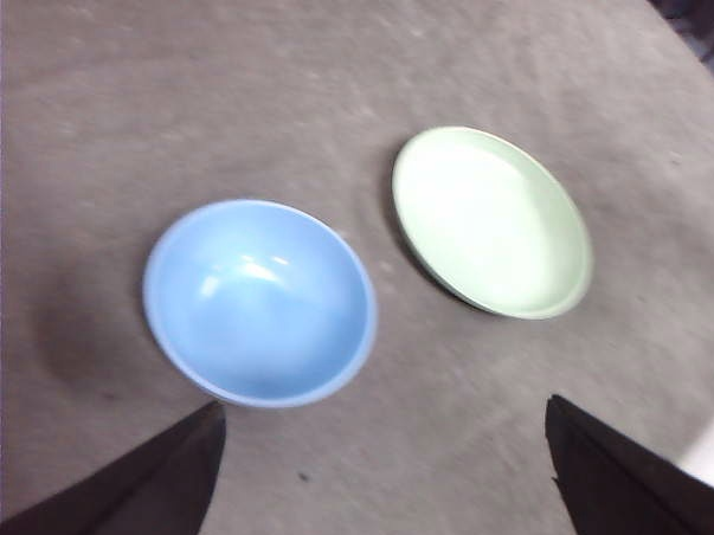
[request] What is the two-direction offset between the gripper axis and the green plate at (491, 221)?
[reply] 3.9 inches right, 2.1 inches down
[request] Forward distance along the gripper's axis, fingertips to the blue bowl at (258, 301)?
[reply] 9.4 inches
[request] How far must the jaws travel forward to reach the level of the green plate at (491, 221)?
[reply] 15.6 inches
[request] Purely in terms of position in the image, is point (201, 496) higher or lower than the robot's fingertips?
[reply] lower
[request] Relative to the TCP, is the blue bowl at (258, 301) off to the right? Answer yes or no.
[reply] no
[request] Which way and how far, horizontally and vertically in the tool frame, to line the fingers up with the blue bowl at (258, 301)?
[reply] 3.6 inches left, 2.8 inches down
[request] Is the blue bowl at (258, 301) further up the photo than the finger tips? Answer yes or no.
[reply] yes
